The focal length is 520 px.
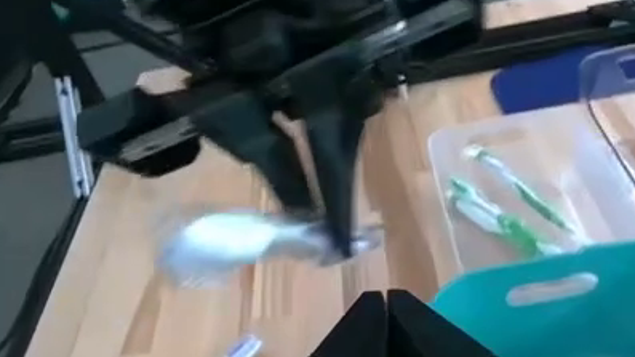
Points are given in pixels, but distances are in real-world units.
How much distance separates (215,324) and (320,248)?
0.993 feet

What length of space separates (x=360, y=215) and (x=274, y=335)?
0.513 ft

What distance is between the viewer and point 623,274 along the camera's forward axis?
31.8 centimetres

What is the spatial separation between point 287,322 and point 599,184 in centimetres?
32.6

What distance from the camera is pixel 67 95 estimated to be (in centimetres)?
68.3

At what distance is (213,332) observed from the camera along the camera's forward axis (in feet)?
1.532

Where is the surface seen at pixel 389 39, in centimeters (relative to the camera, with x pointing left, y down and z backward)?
(-3.0, -5.7, -22.1)

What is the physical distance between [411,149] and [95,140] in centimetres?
41.8

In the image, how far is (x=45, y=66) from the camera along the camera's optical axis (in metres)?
0.658

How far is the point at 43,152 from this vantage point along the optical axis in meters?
0.767

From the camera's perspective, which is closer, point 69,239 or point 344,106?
point 344,106

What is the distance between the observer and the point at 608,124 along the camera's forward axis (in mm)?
556

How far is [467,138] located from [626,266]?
11.40 inches

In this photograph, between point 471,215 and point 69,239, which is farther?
point 69,239

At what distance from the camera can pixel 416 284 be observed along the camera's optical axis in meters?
0.456

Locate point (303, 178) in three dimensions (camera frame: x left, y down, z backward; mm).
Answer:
(5, 0, -211)

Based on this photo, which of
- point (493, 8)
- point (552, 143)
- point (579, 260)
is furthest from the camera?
point (493, 8)

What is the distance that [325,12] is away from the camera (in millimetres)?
214

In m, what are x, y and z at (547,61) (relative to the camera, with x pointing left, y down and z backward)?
(-0.295, -0.149, -0.666)

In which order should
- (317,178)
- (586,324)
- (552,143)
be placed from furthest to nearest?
1. (552,143)
2. (586,324)
3. (317,178)

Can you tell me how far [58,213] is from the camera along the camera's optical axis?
2.145ft

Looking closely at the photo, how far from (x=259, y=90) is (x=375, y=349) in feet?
0.508

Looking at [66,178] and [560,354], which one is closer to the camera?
[560,354]
